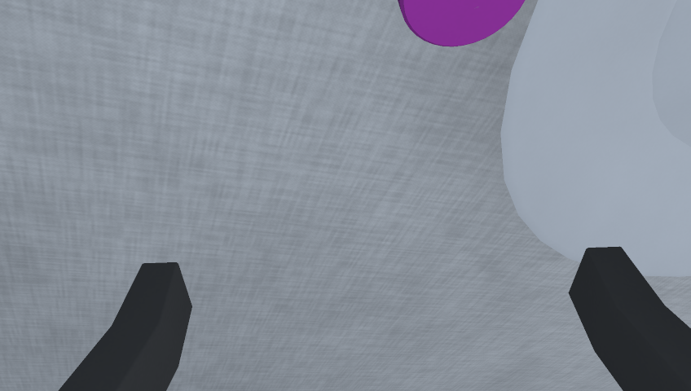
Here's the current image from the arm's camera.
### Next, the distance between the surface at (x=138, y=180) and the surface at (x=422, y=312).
156 mm.

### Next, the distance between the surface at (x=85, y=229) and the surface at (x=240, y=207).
54 mm.

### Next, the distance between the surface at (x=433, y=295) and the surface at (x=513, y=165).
121 mm.

